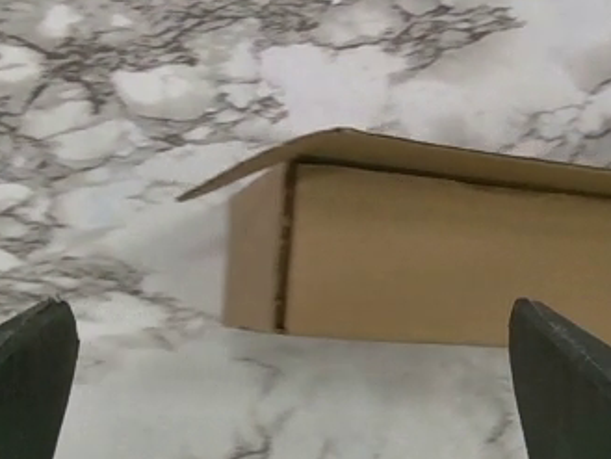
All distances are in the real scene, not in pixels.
### How far is the spot at (52, 231) to the spot at (552, 4)? No need to be exact. Answer in a sentence.
I get 245 mm.

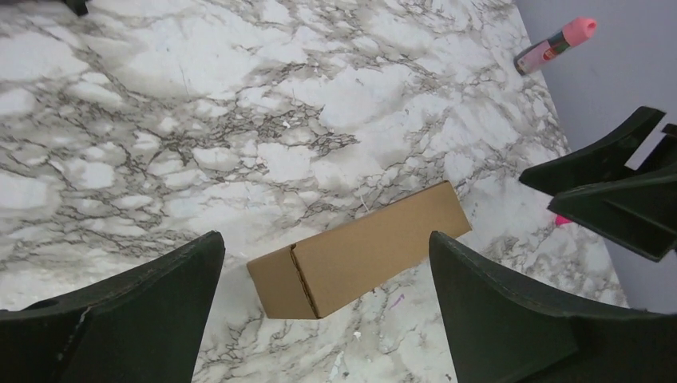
### How far is the spot at (640, 94) to the spot at (447, 114)? No need to be exact. Answer in a sentence.
I get 422 mm.

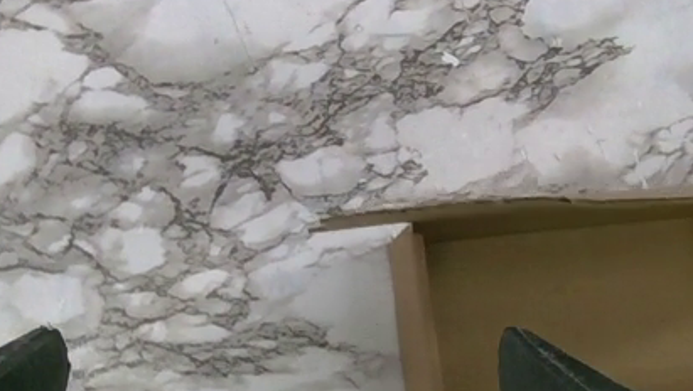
### How far is the spot at (19, 373) to the spot at (31, 270)? No need to be exact. Answer in a sentence.
I get 213 mm.

